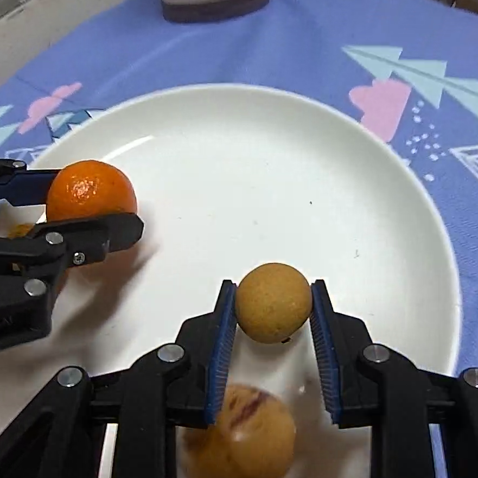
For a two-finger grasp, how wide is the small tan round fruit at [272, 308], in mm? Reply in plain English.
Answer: Width-wise, the small tan round fruit at [272, 308] comes in at 26 mm.
